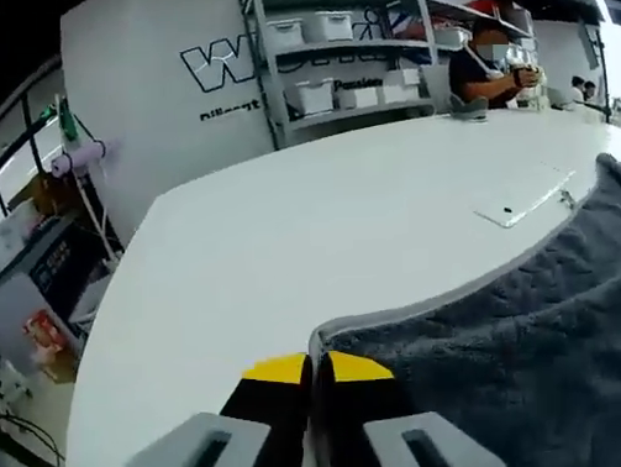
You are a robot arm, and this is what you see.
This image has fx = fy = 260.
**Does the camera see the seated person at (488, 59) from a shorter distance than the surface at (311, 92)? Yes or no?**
yes

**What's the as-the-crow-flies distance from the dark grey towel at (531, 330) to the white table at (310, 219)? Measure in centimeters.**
25.1 cm

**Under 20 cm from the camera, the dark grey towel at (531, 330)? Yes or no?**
yes

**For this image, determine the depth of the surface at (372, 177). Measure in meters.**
0.380 m

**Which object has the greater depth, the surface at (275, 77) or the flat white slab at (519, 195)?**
the surface at (275, 77)

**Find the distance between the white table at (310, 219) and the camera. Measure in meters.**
0.305 m

